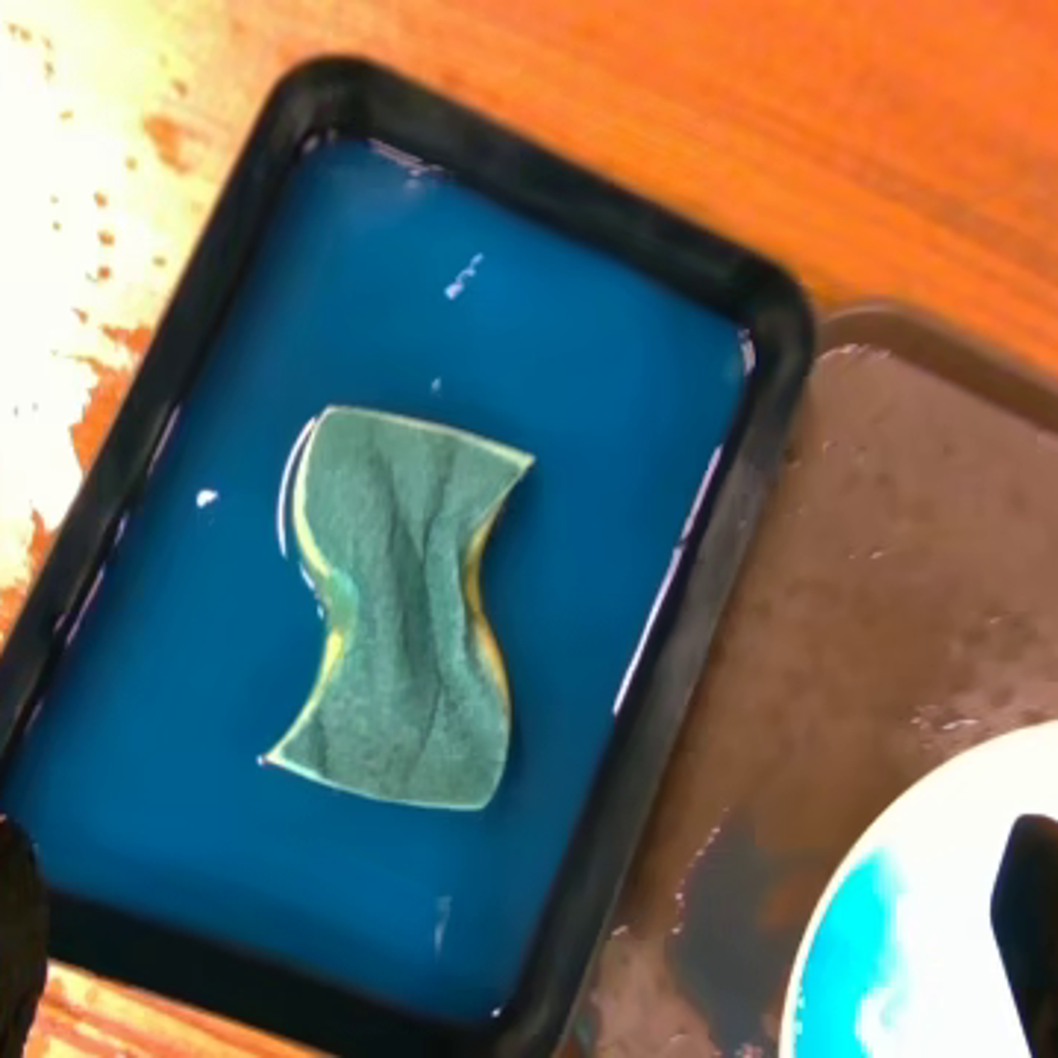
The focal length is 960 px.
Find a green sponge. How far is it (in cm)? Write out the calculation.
Pixel: (398, 483)
Endpoints: (382, 799), (419, 421)
Size in the image = √((419 - 382)² + (799 - 421)²) = 380 px
Real size ≈ 11.1 cm
Distance = focal length × real size / size in the image = 960 × 11.1 / 380 = 28.0 cm
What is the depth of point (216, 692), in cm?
29.6
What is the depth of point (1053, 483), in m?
0.362
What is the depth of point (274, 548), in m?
0.303
